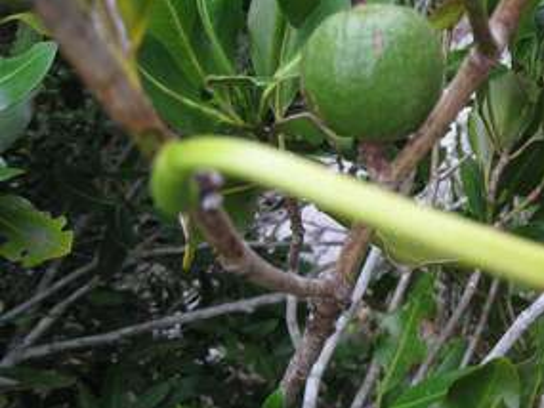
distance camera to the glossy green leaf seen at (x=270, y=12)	18.1 inches.
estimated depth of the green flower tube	9.2 inches.
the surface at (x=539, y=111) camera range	20.3 inches.
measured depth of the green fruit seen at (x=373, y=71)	13.6 inches.
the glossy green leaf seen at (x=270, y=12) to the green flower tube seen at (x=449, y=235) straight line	9.6 inches.
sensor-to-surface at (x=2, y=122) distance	19.2 inches.
